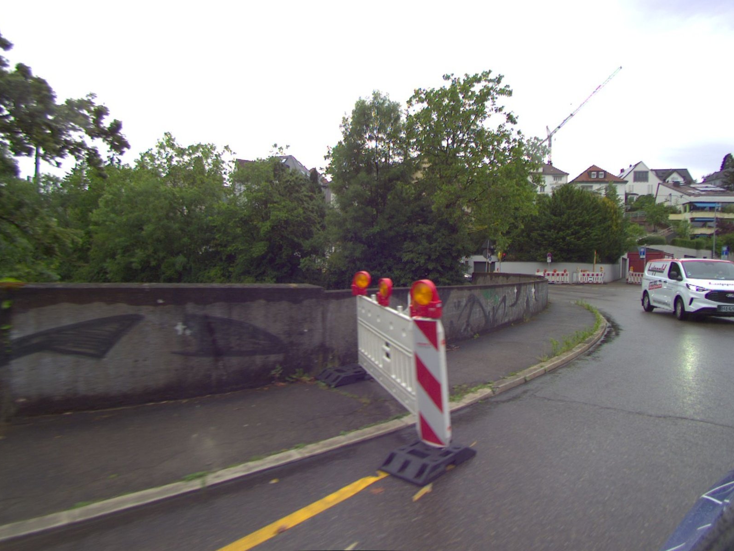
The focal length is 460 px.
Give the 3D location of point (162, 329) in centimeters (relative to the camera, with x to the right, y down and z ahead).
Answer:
(-216, 55, 473)

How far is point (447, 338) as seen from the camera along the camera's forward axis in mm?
8197

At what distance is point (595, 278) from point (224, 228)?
34.3m

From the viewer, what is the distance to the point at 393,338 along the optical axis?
696 centimetres

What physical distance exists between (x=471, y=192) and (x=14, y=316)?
87.1ft

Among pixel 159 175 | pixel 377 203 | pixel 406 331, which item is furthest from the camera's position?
pixel 159 175

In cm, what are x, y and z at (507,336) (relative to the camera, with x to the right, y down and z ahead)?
(286, 119, 940)

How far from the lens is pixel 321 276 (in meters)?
37.5

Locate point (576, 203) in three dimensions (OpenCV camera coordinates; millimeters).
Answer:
(20037, -6636, 44259)

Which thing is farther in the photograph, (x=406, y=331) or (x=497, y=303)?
(x=497, y=303)

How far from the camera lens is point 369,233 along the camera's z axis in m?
29.9

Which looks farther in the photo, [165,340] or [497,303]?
[497,303]

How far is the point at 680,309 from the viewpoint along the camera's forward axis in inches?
593

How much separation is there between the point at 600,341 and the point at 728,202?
93062 millimetres

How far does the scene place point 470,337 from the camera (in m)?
8.89

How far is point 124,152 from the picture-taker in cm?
894

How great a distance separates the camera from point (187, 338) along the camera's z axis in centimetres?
484

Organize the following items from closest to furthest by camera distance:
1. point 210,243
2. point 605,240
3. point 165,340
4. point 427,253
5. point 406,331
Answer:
point 165,340, point 406,331, point 427,253, point 210,243, point 605,240

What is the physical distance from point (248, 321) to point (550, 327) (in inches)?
317

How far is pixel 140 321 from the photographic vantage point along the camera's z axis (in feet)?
15.1

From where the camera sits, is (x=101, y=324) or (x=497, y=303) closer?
(x=101, y=324)

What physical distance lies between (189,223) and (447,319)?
39.9 metres

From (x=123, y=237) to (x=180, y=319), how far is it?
131 feet
